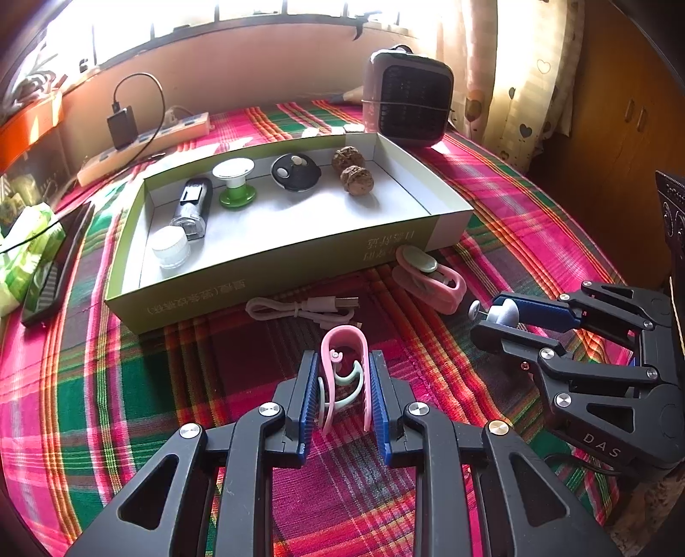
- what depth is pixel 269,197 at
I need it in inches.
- It's 8 inches away.
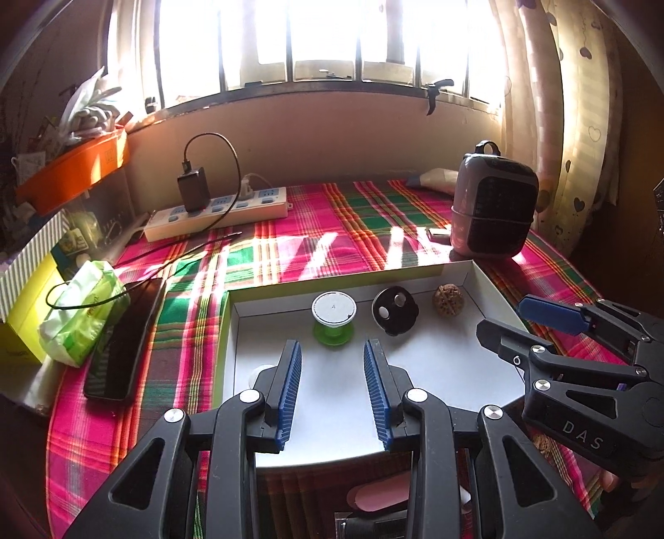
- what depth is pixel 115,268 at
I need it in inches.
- It's 12 inches away.
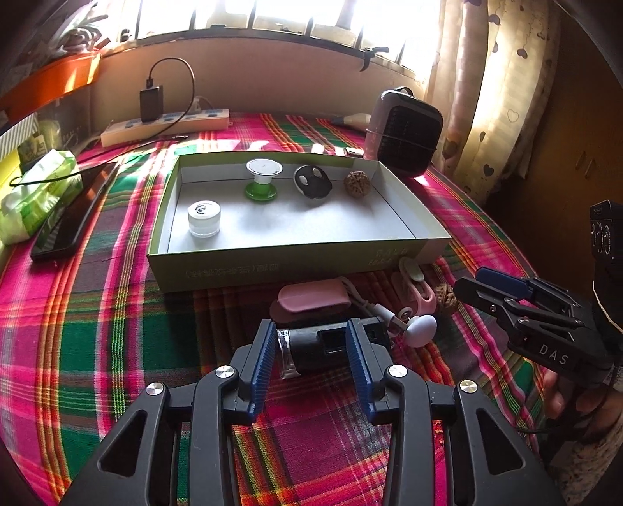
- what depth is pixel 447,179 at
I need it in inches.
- It's 17 inches away.
